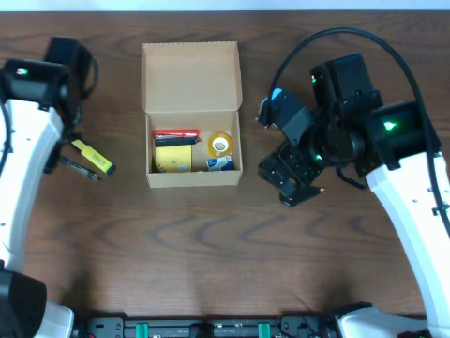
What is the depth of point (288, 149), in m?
0.599
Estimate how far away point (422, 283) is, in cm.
43.3
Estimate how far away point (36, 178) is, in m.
0.474
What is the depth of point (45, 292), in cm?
49.3
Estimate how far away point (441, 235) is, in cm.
40.6
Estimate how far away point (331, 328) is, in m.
0.700
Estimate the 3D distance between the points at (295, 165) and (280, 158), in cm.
2.4
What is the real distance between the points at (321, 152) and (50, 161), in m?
0.390
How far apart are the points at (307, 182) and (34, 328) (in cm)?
39.6
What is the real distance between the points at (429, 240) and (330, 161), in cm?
18.2
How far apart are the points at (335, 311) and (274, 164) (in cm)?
28.9
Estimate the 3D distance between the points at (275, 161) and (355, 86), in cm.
16.2
